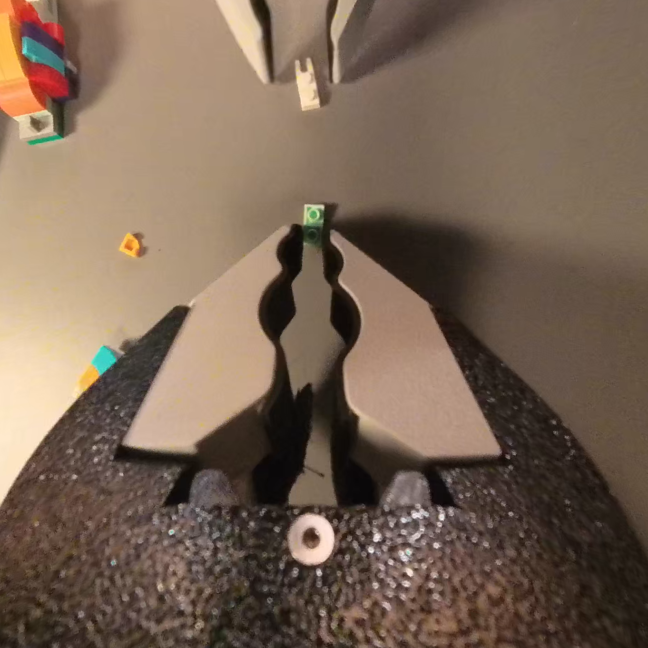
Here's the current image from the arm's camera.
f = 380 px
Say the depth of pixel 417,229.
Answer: ~0.150 meters
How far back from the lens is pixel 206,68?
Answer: ~0.158 meters
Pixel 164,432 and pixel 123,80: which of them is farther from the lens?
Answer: Pixel 123,80
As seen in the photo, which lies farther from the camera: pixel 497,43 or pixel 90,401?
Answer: Pixel 497,43
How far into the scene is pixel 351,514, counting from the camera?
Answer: ~0.060 meters
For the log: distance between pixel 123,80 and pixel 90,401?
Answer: ~0.162 meters
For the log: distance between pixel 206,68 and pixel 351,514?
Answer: ~0.183 meters
